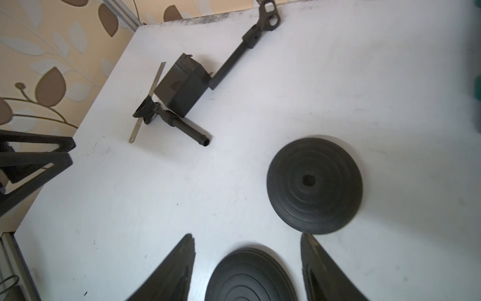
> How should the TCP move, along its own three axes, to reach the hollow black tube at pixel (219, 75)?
Left 53 millimeters; up 57 millimeters; forward 301 millimeters
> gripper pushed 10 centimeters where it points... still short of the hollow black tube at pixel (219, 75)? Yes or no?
Yes
